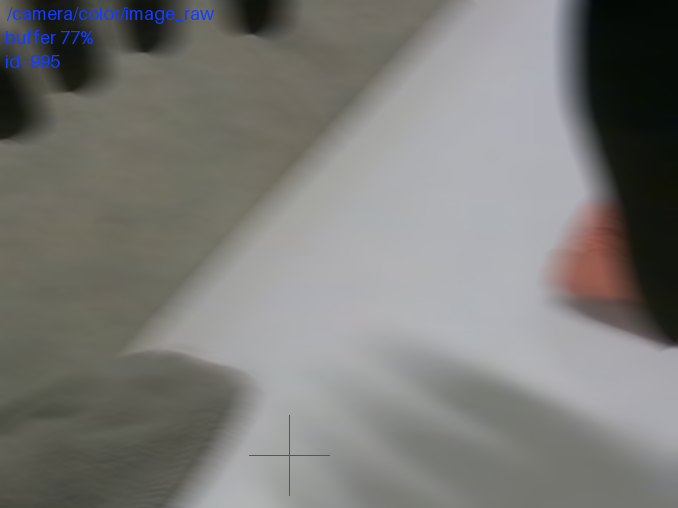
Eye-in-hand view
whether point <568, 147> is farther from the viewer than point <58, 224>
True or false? False
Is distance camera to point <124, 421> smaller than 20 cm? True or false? False
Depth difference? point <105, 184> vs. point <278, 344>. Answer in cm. 20.9
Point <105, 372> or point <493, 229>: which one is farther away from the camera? point <105, 372>
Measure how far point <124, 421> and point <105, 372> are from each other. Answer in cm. 10.3
